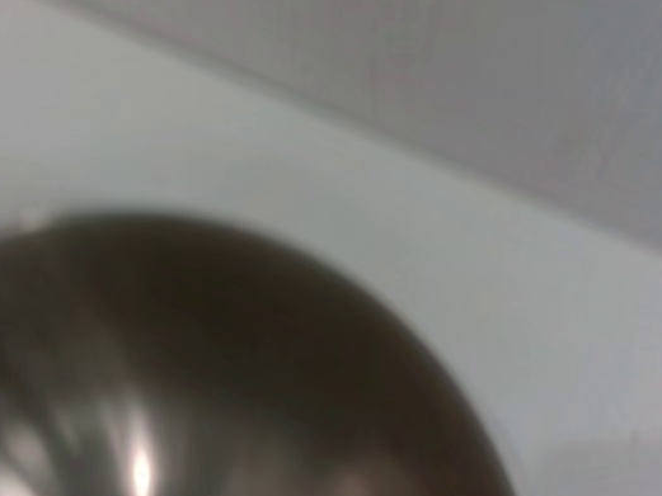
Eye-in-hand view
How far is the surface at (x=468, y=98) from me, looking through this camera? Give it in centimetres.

Maybe 35.9 centimetres.

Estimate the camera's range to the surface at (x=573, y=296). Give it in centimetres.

It's 36.8 centimetres away.

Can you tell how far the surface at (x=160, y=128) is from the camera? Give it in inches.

Roughly 15.1 inches from the viewpoint.

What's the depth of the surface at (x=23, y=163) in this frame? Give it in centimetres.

Looks like 36.4 centimetres.

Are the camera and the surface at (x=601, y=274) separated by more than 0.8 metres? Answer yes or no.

No.

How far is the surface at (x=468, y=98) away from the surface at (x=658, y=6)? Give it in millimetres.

Around 97 millimetres.

